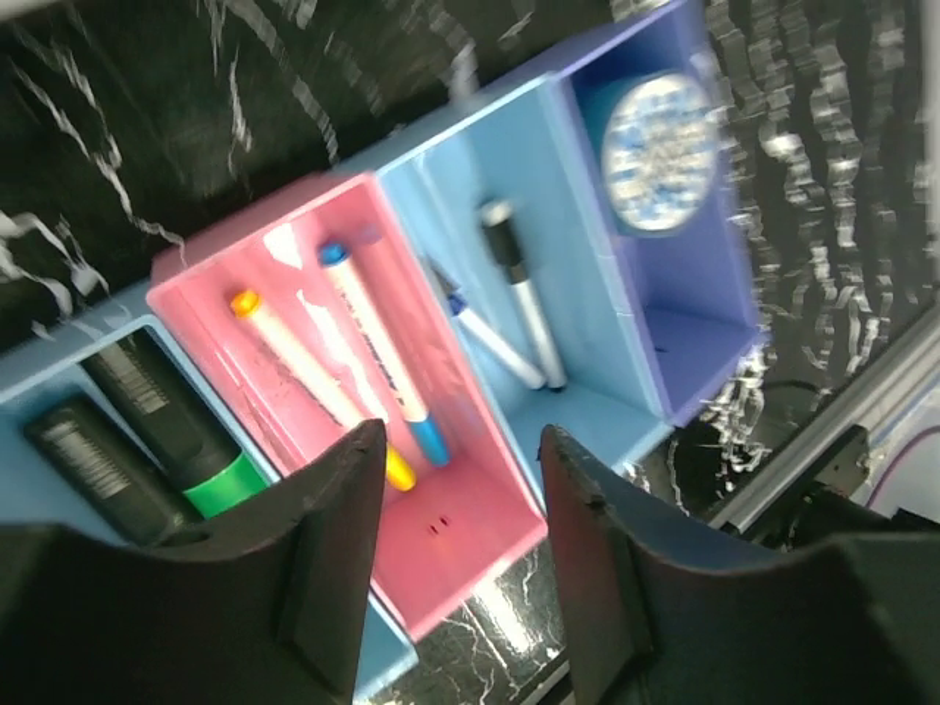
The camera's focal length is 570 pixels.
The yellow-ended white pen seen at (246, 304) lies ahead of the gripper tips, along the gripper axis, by 8 centimeters.
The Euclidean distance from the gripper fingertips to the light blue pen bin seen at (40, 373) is 11 centimeters.
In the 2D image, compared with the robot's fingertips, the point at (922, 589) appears lower.
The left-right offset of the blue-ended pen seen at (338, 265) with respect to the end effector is 5 centimeters to the left.
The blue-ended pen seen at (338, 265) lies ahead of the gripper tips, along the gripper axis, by 10 centimeters.
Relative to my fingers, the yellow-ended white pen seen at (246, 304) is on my left.
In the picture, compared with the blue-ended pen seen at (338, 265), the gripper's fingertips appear lower.
